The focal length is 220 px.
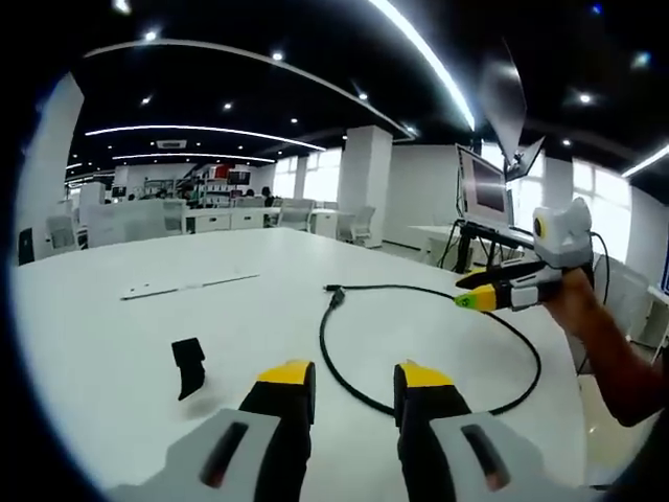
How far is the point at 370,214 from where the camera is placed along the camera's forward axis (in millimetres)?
3672

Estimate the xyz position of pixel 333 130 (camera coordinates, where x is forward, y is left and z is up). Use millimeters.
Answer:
(4746, 390, 3116)

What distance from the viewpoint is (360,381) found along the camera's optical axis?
0.619ft

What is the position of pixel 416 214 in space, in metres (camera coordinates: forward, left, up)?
(5.103, -1.604, 1.042)

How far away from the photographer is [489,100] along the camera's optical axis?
1.257 ft

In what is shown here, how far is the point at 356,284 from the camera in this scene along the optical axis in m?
0.44

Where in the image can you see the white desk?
[125,345]

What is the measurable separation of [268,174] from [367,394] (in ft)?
21.95

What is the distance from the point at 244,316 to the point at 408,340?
8.80 inches

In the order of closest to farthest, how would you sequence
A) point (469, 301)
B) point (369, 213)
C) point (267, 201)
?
point (469, 301) < point (369, 213) < point (267, 201)

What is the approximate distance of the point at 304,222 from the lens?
2.71m

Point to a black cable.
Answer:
(339, 377)

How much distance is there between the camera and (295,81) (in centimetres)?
262.7

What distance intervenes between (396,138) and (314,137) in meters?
2.16

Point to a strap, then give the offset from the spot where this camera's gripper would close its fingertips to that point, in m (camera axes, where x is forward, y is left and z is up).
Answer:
[189, 365], offset (0.032, 0.156, -0.055)

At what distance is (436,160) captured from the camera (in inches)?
180.47

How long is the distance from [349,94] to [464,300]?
360.5 centimetres

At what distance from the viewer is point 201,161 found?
5.41 meters

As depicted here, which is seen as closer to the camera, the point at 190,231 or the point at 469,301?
the point at 469,301

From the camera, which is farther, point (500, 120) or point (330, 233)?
point (330, 233)
